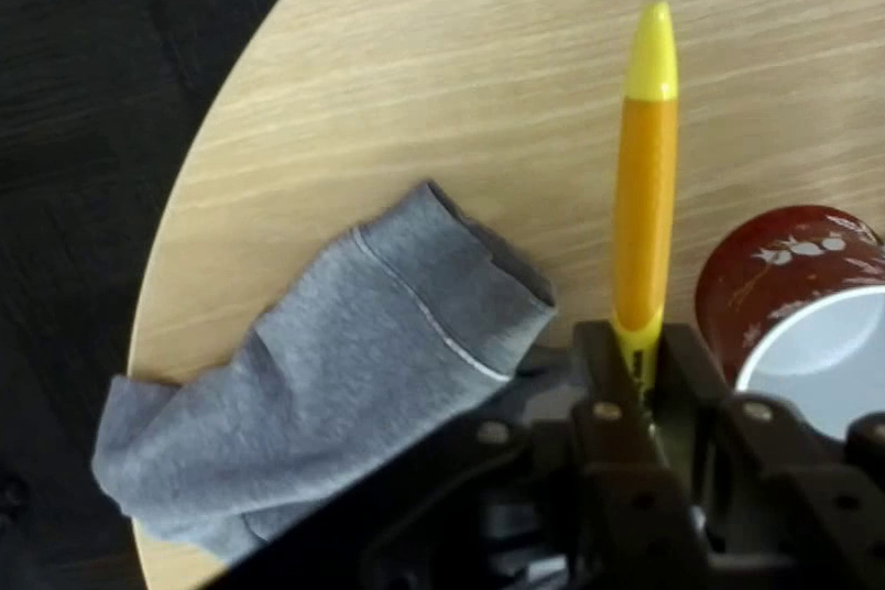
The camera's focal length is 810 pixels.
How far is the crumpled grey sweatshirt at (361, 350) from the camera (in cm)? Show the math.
True span ~ 22.5 cm
Edge pixels: (119, 507), (515, 251)
Span in pixels = sqrt((515 - 119)**2 + (507 - 251)**2) = 472 px
Distance from the camera = focal length * true span / span in pixels = 810 * 22.5 / 472 = 38.6 cm
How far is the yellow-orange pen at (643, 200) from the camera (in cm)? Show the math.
True span ~ 1.1 cm
Edge pixels: (614, 199), (672, 202)
Span in pixels = sqrt((672 - 614)**2 + (202 - 199)**2) = 58 px
Distance from the camera = focal length * true span / span in pixels = 810 * 1.1 / 58 = 15.4 cm
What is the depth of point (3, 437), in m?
1.290
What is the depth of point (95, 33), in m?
1.008
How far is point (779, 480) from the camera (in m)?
0.103
